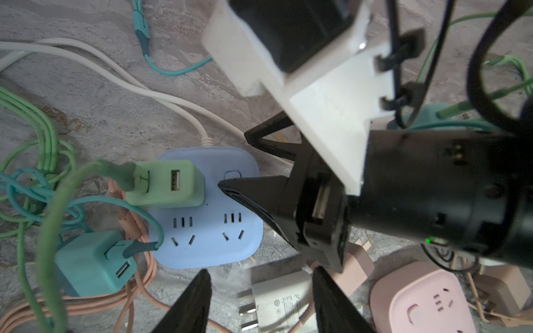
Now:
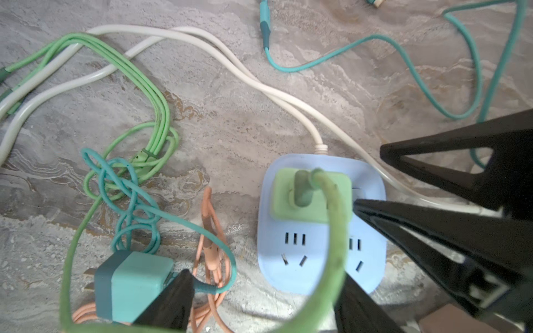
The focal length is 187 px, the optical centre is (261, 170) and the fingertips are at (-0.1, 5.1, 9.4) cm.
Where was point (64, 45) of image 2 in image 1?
out of view
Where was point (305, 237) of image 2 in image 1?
[192, 219]
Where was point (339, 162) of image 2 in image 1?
[218, 150]
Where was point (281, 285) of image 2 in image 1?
[174, 264]
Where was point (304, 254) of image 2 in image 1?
[192, 233]
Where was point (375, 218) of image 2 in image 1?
[231, 194]
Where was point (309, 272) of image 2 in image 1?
[197, 247]
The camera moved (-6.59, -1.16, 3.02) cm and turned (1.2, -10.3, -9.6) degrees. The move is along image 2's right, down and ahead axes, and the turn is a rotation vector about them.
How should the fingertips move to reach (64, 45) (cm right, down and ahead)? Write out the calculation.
In image 1: out of view, so can't triangulate
Estimated depth ≈ 17.8 cm
Right of the camera ≈ -18.8 cm
Down from the camera ≈ -11.1 cm
Offset = (right, down, depth) − fingertips = (-18.8, -11.1, 17.8) − (-0.1, 5.1, 9.4) = (-18.7, -16.2, 8.4) cm
If I closed now, would that point be between the fingertips? no
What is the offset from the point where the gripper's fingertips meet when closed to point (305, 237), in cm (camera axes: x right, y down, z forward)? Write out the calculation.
In image 1: (192, 219)
Lens distortion: small
Without the rotation = (192, 219) rotated by (-1.2, 10.3, 9.6) degrees = (221, 212)
Disparity in x = 221 − 305 = -84 px
Pixels from centre = 221 − 261 = -40 px
Depth = (focal length × move right − pixels from centre × move ahead) / disparity = (187 × (-6.59) − (-40) × 3.02) / (-84) = (-1232.33 − (-120.8)) / (-84) = -1111.53 / (-84) = 13.2 cm
Right of the camera ≈ 3.1 cm
Down from the camera ≈ 4.4 cm
Offset = (right, down, depth) − fingertips = (3.1, 4.4, 13.2) − (-0.1, 5.1, 9.4) = (3.2, -0.7, 3.8) cm
If I closed now, would that point be between the fingertips? no
